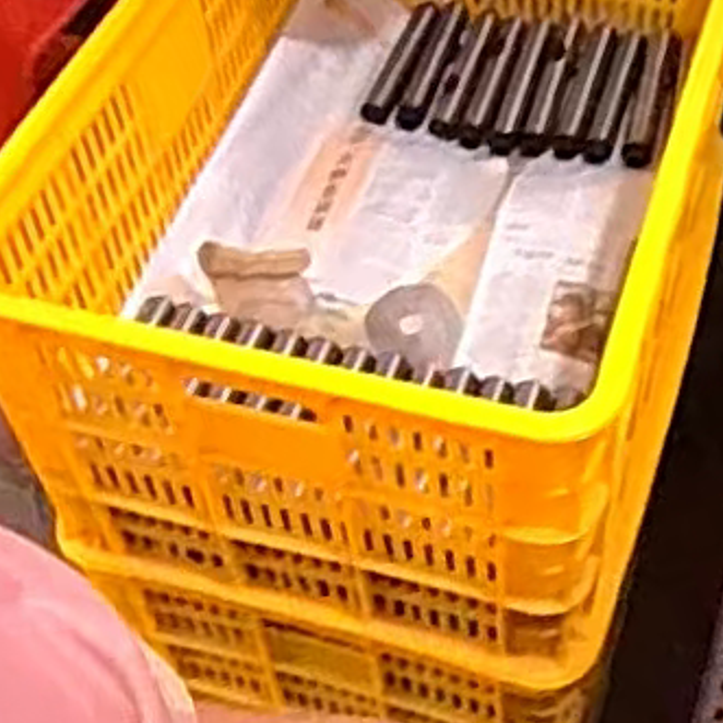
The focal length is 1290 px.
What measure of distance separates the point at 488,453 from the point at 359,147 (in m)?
0.464

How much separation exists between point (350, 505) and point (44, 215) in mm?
277

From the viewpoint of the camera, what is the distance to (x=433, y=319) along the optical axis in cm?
97.9

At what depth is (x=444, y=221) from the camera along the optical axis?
104.1cm

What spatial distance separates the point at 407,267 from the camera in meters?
1.004

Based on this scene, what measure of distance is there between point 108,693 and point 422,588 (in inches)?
21.32

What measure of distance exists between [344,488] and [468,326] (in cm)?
21.0

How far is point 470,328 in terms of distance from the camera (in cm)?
95.8

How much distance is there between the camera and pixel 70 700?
1.081 ft

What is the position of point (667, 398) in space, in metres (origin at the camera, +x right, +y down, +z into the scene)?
(0.239, 0.029, 0.995)

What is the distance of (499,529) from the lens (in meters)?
0.768

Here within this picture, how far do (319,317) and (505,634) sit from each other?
277 mm

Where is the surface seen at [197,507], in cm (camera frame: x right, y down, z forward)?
(-10.8, 9.7, 87.9)

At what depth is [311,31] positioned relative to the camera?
1172 mm

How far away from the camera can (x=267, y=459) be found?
2.640 feet

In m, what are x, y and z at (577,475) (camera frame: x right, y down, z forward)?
(0.119, 0.062, 0.702)

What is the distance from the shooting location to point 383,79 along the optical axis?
114.3 centimetres
